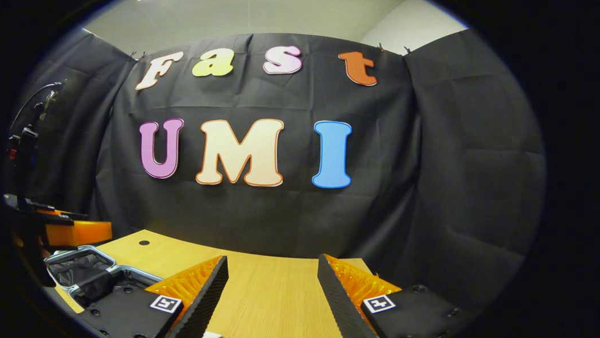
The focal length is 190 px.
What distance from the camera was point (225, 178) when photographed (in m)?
0.725

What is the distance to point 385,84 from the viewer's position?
80.2 centimetres

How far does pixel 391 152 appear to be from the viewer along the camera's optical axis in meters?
0.759

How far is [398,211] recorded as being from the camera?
0.776 meters

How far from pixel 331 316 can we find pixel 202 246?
645mm

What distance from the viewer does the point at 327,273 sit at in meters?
0.126

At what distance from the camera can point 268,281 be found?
497 millimetres

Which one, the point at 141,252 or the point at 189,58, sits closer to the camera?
the point at 141,252

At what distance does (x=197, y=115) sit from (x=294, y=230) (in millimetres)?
740

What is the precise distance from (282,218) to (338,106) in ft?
2.011

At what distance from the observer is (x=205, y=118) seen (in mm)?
731

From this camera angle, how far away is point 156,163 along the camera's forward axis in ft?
2.246

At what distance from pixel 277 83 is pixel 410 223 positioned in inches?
39.83

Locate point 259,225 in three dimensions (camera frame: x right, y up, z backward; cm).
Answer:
(-16.8, -27.0, -73.3)

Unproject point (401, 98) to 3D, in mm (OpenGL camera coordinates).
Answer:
(545, 422, -788)

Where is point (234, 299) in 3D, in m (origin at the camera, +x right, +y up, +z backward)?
(-0.170, -0.418, -0.367)

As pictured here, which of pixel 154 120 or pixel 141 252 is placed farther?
pixel 154 120

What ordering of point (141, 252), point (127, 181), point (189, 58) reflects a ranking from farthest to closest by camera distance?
point (189, 58), point (127, 181), point (141, 252)

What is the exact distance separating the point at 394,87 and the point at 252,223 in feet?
3.460

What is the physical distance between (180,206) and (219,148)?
0.365 metres

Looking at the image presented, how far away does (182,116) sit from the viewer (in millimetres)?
715

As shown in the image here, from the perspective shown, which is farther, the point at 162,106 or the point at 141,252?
the point at 162,106

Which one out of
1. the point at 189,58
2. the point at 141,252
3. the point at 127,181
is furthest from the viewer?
the point at 189,58
